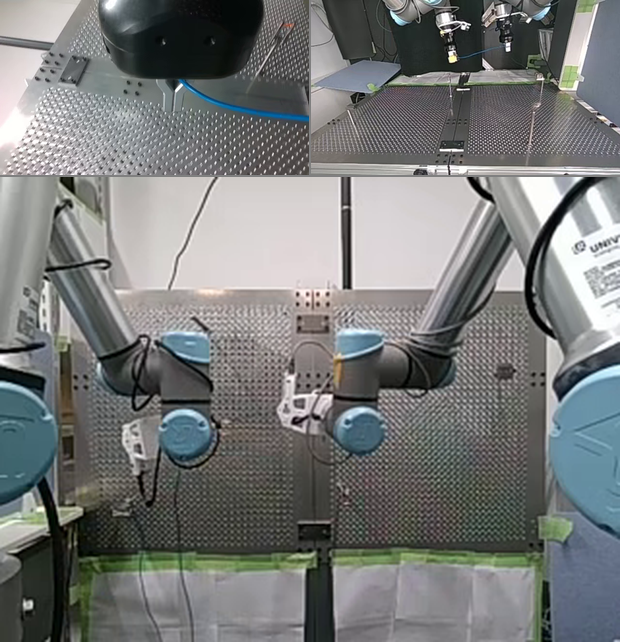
For this image, determine the depth of the spot at <106, 104>. Use millimeters.
545
What is the depth value of the spot at <76, 61>? Use millimeters.
617
Taking depth into account, what's the distance between the spot at <104, 92> and the spot at <136, 90>? Use millimeters.
81
The spot at <104, 92> — depth? Use millimeters.
563
What distance separates the spot at <272, 74> from the spot at <76, 61>? Use millimeters.
532
